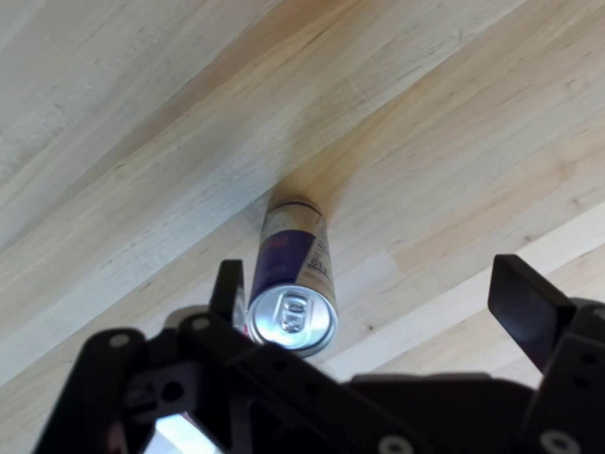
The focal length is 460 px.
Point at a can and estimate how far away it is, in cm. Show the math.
Pixel: (290, 271)
Edges: (253, 277), (332, 275)
Size in pixels = √((332 − 253)² + (277 − 275)²) = 79 px
Actual size ≈ 4.8 cm
Depth = focal length × actual size ÷ size in pixels = 460 × 4.8 ÷ 79 = 27.9 cm
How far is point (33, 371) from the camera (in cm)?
46.3
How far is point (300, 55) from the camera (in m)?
0.33
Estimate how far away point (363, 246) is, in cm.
38.9
